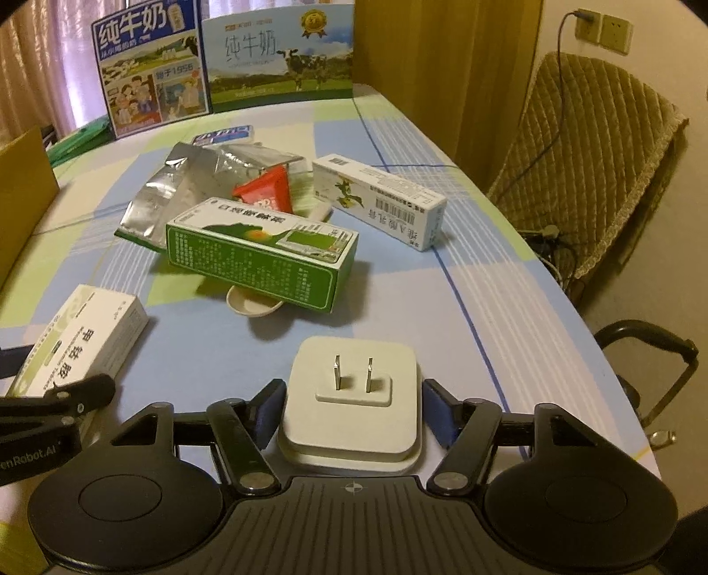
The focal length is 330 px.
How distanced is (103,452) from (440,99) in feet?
2.964

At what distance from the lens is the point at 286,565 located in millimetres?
37

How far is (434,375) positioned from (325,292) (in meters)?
0.076

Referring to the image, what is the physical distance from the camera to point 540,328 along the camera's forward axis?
7.85 inches

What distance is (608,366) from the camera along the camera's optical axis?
0.575 feet

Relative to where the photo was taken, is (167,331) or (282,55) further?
(282,55)

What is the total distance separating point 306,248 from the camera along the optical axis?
0.183m

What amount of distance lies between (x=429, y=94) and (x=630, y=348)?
30.17 inches

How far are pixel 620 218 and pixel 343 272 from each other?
1.959 feet

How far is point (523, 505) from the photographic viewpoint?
0.046 meters

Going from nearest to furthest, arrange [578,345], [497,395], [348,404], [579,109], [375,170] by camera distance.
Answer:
1. [348,404]
2. [497,395]
3. [578,345]
4. [375,170]
5. [579,109]

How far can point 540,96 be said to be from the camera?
1.933ft

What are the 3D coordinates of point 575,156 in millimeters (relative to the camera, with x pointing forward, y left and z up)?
(546, -482, 324)

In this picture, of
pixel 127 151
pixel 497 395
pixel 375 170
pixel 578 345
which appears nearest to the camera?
pixel 497 395

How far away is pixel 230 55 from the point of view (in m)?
0.441

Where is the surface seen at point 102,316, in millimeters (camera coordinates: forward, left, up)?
(169, 162, -7)

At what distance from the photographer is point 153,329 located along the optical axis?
0.647 ft

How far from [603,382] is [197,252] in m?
0.273

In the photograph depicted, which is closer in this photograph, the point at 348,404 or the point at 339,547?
the point at 339,547

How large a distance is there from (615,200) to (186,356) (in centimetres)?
70.7

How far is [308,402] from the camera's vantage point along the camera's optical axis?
0.123 metres

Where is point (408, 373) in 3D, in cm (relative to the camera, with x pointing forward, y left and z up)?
(13.2, -2.3, -2.8)

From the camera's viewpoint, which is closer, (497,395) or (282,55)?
(497,395)
